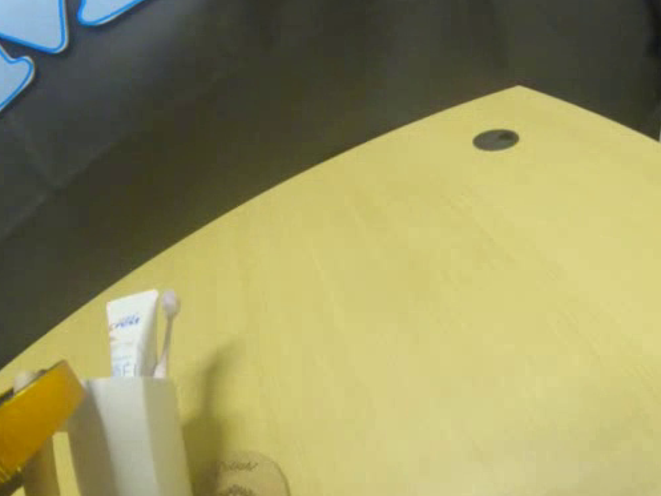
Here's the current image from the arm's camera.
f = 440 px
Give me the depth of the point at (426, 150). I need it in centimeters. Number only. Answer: 56.4
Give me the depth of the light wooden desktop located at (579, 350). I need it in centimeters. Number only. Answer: 24.2
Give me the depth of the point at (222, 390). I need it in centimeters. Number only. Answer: 35.3
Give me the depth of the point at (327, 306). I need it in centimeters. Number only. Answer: 38.2
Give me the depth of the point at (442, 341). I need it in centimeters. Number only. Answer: 29.8
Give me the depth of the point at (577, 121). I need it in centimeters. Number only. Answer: 48.3
